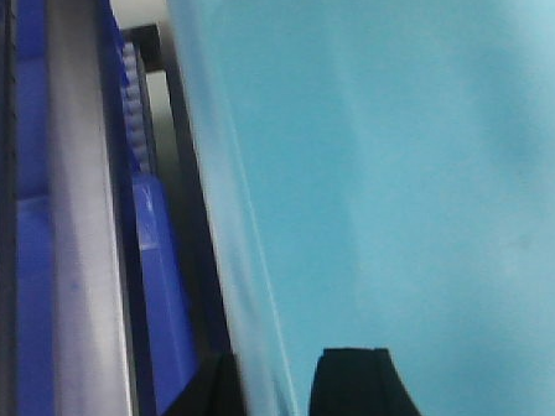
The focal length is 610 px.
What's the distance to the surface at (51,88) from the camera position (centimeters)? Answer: about 36.9 cm
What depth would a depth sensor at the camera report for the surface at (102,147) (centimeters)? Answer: about 34.2 cm
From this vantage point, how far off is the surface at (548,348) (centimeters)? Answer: about 19.1 cm
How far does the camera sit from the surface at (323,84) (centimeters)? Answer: about 20.7 cm
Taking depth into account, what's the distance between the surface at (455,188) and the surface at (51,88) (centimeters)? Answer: about 26.5 cm
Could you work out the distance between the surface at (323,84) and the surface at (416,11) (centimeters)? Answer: about 4.5 cm
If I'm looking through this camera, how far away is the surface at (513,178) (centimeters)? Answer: about 20.0 cm
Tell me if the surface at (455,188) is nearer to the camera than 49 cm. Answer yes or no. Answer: yes
